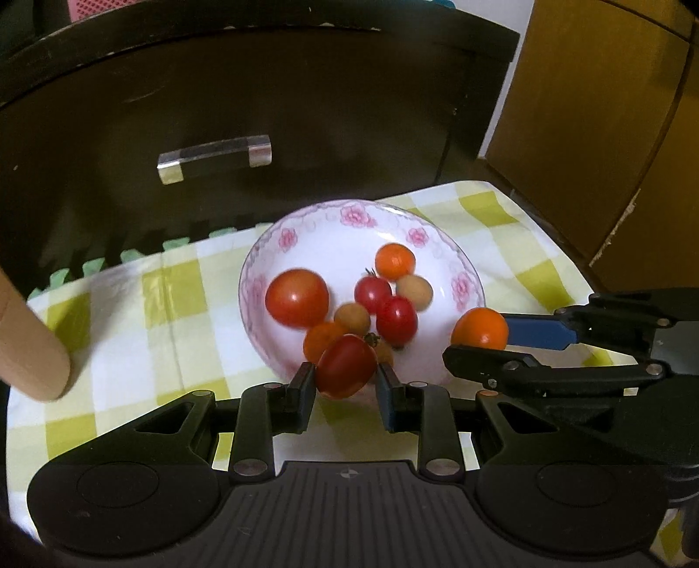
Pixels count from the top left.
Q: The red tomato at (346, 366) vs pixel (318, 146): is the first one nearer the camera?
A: yes
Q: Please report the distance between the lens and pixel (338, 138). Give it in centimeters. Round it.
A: 26 cm or so.
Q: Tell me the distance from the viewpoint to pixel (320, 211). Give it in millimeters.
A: Pixel (320, 211) sits about 275 mm away.
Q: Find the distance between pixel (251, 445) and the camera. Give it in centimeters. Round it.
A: Looks like 7 cm.
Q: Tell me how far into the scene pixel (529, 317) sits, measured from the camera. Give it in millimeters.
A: I'd estimate 158 mm.
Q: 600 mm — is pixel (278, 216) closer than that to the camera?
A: yes
